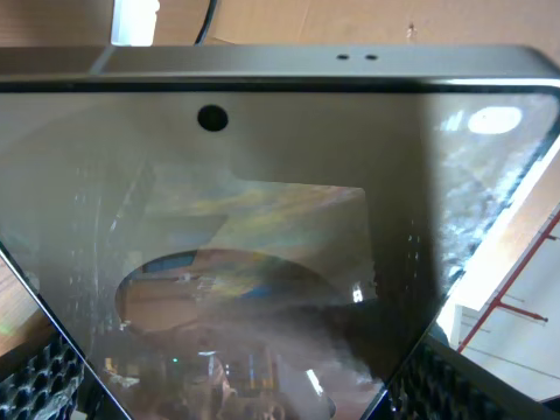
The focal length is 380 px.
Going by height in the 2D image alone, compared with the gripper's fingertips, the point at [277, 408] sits lower.
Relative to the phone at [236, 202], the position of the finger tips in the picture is lower.
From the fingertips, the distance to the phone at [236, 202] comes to 4.8 cm.
